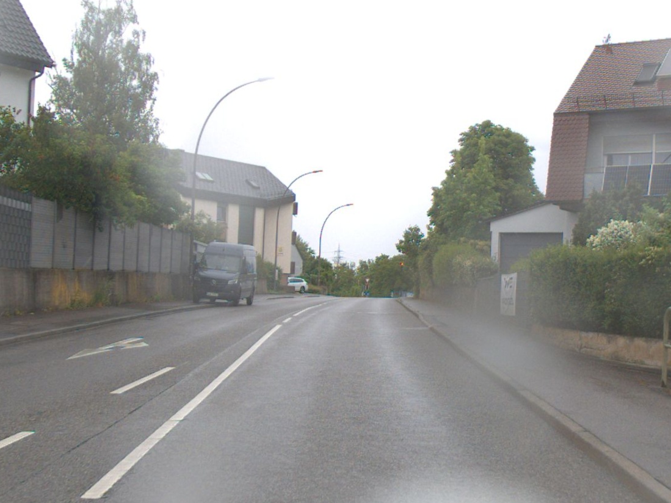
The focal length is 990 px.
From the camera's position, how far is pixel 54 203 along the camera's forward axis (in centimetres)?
2783

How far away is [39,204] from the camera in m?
26.3

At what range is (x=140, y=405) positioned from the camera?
11254 mm

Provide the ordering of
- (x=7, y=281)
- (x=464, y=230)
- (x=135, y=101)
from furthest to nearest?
(x=135, y=101) → (x=464, y=230) → (x=7, y=281)

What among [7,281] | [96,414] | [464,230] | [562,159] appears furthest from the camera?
[464,230]

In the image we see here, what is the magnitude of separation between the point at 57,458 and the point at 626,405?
6056mm

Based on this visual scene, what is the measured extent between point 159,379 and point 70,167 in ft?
50.7

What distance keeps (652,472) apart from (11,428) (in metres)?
5.88

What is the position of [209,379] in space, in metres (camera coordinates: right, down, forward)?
(-1.78, 1.74, 14.13)

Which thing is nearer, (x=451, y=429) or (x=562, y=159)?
(x=451, y=429)

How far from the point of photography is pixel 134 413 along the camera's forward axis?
1072 centimetres

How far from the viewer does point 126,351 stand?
60.6ft

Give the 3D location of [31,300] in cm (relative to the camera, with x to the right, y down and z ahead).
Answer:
(-772, 119, 2552)

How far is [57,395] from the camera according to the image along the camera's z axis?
39.5ft

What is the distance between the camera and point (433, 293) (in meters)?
54.7

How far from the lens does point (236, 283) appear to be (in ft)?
139

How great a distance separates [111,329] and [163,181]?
16359mm

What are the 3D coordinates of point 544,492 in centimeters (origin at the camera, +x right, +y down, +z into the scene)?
(150, 165, 698)

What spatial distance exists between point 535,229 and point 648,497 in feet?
107

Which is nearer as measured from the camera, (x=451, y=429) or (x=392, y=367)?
(x=451, y=429)

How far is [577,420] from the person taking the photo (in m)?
9.45

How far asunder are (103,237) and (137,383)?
19847 millimetres

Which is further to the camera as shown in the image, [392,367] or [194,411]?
[392,367]
